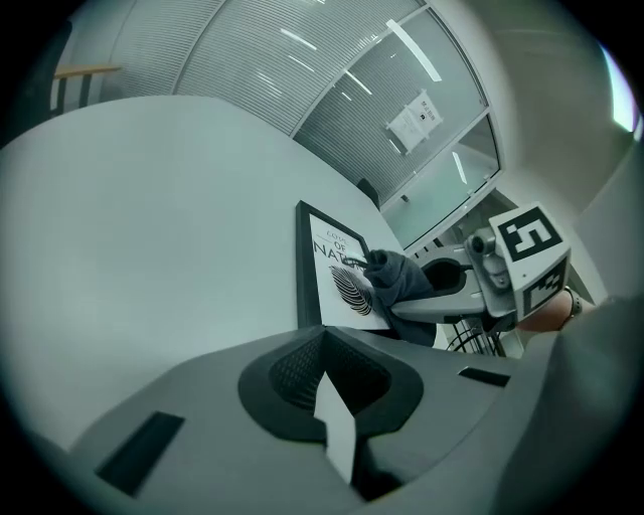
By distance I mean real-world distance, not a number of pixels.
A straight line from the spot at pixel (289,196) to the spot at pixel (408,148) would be 1.51 m long.
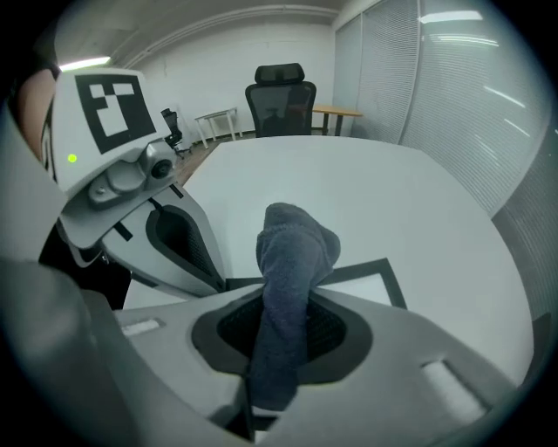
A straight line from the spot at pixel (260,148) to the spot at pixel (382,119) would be 1.81 m long.
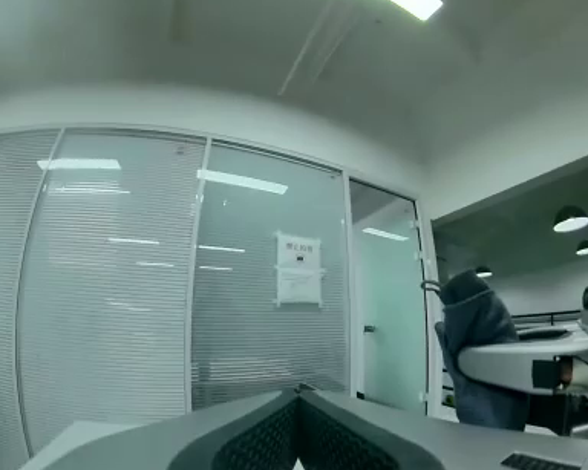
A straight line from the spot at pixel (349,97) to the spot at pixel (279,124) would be 1.13 m long.
